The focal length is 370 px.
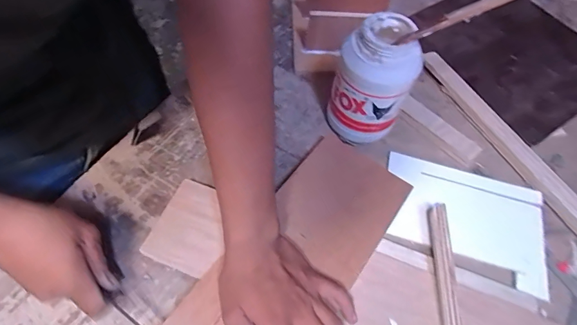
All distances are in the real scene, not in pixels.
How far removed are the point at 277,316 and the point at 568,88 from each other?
1.920ft

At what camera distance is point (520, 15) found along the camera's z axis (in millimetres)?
693

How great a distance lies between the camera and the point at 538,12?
2.336ft

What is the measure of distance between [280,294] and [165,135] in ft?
0.931

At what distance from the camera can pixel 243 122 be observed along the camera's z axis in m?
0.307

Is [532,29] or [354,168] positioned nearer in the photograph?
[354,168]

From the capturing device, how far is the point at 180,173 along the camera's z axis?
48.2 centimetres

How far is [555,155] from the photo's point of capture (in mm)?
539

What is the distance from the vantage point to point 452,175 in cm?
49.4

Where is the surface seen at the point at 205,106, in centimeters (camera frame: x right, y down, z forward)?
(-7.1, -4.7, 31.4)

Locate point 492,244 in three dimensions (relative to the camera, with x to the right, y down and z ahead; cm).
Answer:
(25.0, 10.0, 45.1)

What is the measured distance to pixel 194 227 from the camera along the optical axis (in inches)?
16.61

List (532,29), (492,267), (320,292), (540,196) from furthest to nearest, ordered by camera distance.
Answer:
1. (532,29)
2. (540,196)
3. (492,267)
4. (320,292)

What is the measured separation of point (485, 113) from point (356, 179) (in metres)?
0.241

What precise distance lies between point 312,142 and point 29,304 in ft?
1.242

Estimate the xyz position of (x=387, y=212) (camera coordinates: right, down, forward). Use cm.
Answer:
(11.9, 6.0, 44.1)

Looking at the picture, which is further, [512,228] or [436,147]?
[436,147]

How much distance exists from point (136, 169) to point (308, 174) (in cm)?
22.5

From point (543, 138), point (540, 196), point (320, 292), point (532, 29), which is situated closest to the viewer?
point (320, 292)

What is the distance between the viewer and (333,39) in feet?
1.871

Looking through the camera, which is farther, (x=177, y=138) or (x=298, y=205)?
(x=177, y=138)

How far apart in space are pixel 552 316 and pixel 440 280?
13.3 cm

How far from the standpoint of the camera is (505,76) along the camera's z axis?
600 mm
